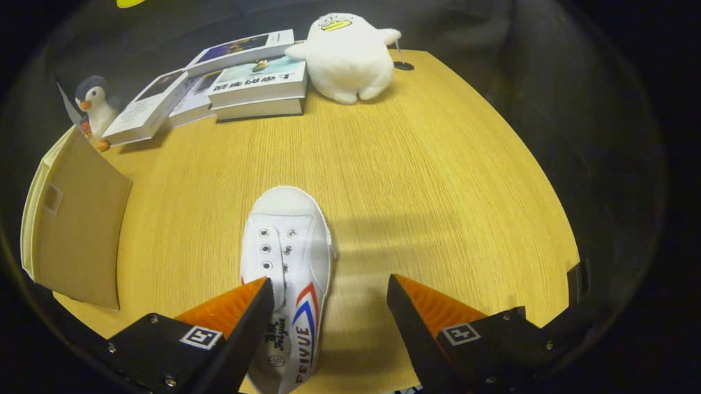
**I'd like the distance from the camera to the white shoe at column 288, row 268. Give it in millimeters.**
About 174 millimeters

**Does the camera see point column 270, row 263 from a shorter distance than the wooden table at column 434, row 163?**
Yes

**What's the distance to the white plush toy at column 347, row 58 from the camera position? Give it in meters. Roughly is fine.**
About 0.29 meters

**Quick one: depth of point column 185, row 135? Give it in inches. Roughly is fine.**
About 13 inches

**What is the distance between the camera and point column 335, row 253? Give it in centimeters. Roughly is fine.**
About 23 centimeters

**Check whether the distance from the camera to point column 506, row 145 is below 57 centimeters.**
Yes

